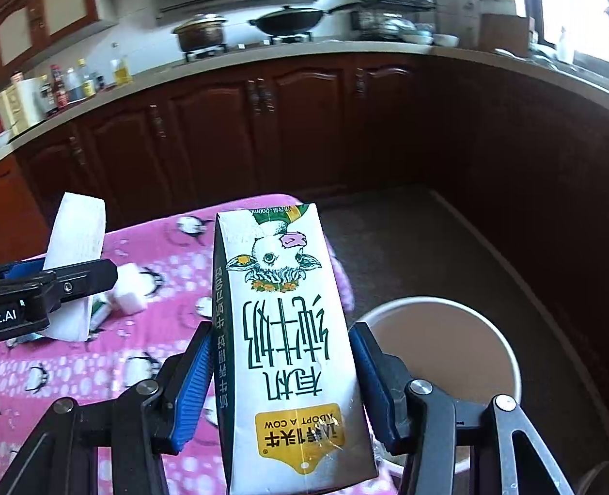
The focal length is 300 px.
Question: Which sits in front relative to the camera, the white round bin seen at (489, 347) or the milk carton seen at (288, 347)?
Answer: milk carton

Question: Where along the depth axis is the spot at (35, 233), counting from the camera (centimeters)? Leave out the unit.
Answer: 100.4

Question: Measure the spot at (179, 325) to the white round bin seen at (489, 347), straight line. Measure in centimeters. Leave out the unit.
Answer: 44.1

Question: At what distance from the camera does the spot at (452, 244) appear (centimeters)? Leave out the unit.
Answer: 120.7

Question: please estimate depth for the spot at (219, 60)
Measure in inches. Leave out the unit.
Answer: 37.2

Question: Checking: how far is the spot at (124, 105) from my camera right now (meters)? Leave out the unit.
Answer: 0.939

